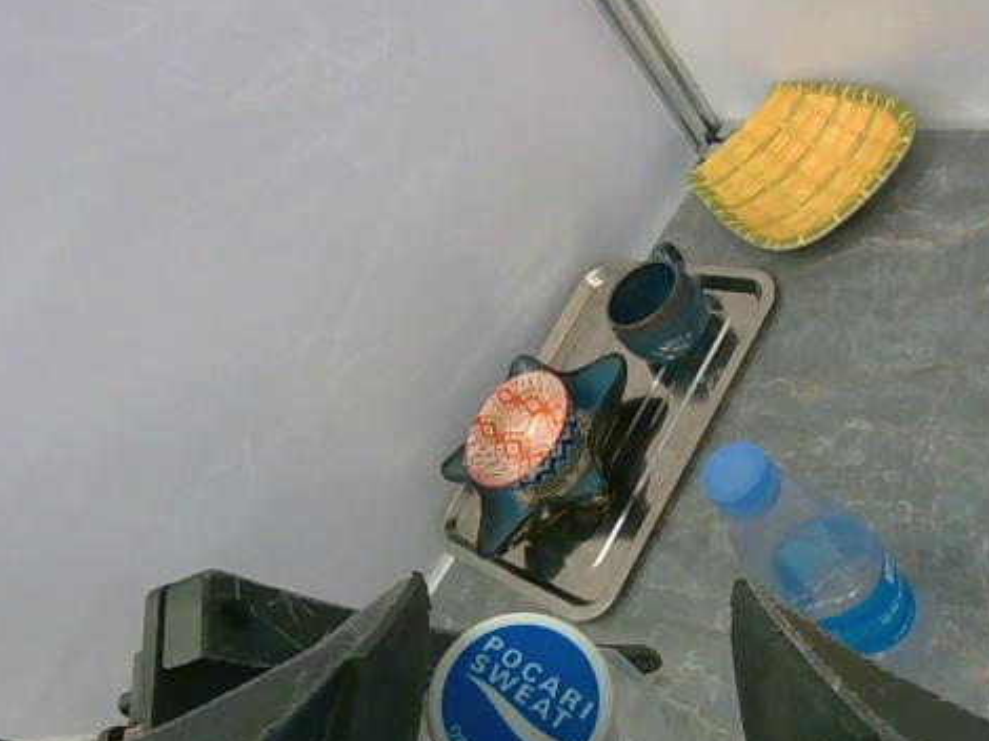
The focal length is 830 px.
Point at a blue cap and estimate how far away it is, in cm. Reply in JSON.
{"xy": [743, 481], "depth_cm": 37.2}
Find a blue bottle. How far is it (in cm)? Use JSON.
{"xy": [802, 546], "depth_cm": 40.2}
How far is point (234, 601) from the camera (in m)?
0.184
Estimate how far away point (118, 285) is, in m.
0.617
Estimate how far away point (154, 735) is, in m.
0.082
